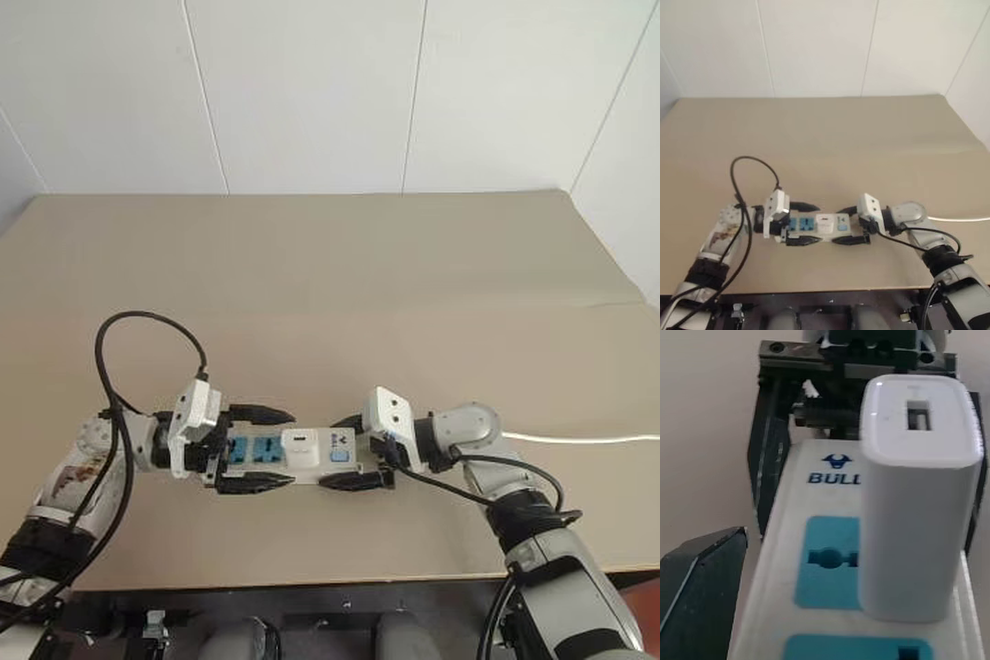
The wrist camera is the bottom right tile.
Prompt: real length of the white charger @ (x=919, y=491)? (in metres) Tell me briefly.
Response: Based on the photo, the length of the white charger @ (x=919, y=491) is estimated at 0.057 m.

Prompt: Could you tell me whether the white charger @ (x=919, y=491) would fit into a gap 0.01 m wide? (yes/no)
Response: no

